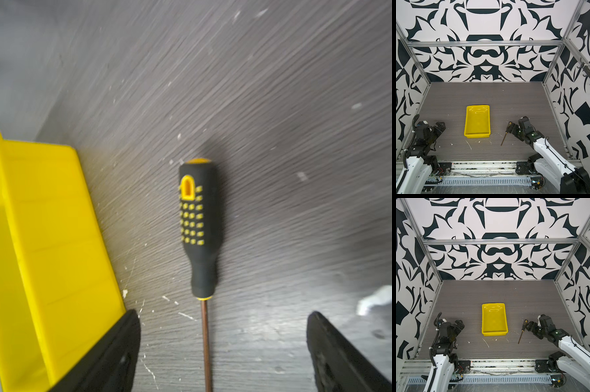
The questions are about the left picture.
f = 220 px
In gripper coordinates, the offset from the fingertips to the thin shaft at pixel (206, 346) is 1.6 centimetres to the left, 9.6 centimetres down and 4.5 centimetres forward.
The gripper is lined up with the dotted handle at pixel (199, 218) once it moves 1.7 centimetres to the left and 0.8 centimetres up.
The screwdriver at pixel (203, 274) lies roughly 6.7 centimetres from the fingertips.
Looking down the gripper's axis, the fingertips are behind the dotted handle at pixel (199, 218) by 6.0 centimetres.
